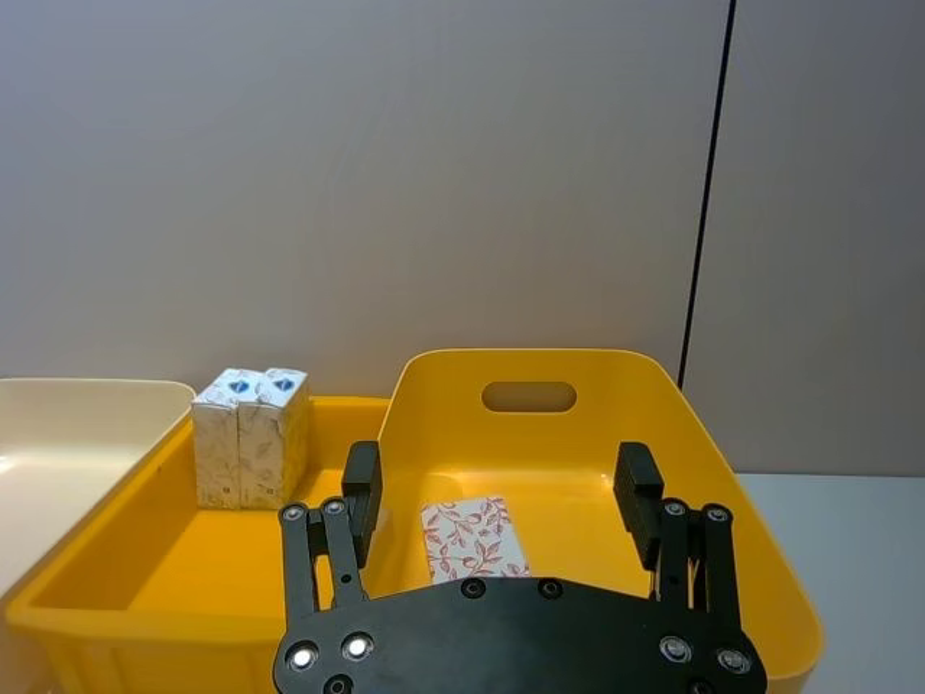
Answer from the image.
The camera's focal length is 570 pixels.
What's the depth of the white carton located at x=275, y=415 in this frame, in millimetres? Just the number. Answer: 423
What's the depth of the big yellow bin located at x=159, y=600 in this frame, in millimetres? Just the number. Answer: 379
